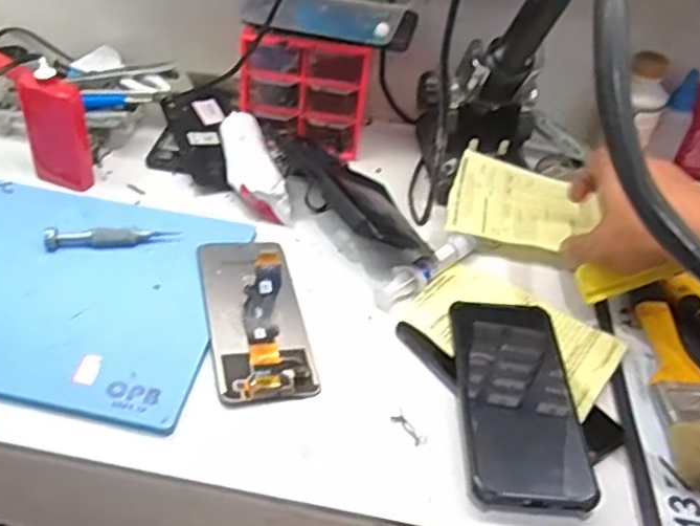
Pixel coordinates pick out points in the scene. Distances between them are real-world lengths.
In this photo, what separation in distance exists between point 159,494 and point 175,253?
208 mm

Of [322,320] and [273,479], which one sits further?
[322,320]

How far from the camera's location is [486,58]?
2.024 feet

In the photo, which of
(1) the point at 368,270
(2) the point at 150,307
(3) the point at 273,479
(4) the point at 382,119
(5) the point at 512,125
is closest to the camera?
(3) the point at 273,479

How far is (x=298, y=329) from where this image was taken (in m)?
0.519

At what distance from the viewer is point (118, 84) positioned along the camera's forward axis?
725mm

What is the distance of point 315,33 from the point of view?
640 mm

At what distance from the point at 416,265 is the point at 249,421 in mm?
193

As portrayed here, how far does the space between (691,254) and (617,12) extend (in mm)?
137

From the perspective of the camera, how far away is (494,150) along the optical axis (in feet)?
2.227

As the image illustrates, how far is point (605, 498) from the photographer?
0.444m

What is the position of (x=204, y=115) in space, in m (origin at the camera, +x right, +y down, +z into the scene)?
(-0.156, -0.158, 0.723)

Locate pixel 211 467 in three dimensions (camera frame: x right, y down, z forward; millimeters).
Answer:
(-87, 128, 423)

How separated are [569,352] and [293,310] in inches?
8.26

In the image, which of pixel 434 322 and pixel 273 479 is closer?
pixel 273 479

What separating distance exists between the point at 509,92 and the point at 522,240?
0.143 metres

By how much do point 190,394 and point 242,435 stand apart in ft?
0.153

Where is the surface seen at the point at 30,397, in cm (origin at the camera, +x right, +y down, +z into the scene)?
(-21.2, 8.9, 43.9)

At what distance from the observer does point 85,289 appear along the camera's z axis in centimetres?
52.0

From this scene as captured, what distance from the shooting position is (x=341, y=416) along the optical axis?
1.525 feet

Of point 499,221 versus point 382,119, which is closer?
point 499,221

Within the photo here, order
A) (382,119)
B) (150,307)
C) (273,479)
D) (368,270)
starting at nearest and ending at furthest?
(273,479) < (150,307) < (368,270) < (382,119)

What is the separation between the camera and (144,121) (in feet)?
2.352
